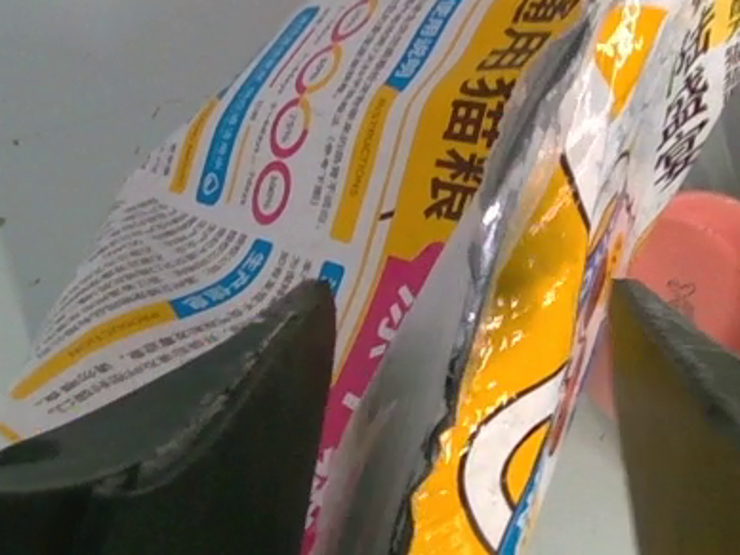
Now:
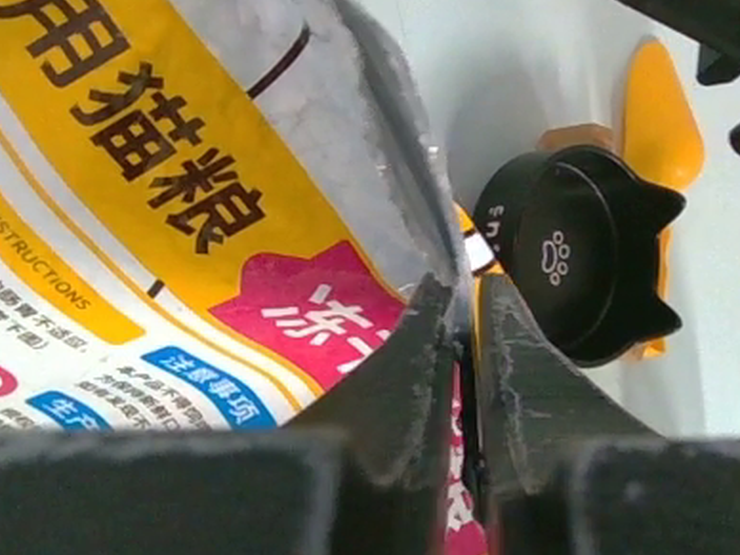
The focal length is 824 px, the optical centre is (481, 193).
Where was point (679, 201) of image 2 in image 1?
out of view
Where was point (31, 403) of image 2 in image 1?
hidden
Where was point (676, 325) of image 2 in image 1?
out of view
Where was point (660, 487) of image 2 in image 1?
on the gripper
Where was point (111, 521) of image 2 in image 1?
on the gripper
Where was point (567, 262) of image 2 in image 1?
out of view
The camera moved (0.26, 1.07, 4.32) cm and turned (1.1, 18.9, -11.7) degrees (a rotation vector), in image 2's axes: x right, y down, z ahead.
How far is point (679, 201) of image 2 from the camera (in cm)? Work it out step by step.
Match in image 1: out of view, so can't triangulate
Depth: about 50.0 cm
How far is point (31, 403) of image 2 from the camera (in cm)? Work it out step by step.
Match in image 1: hidden, so can't triangulate
Depth: about 20.1 cm
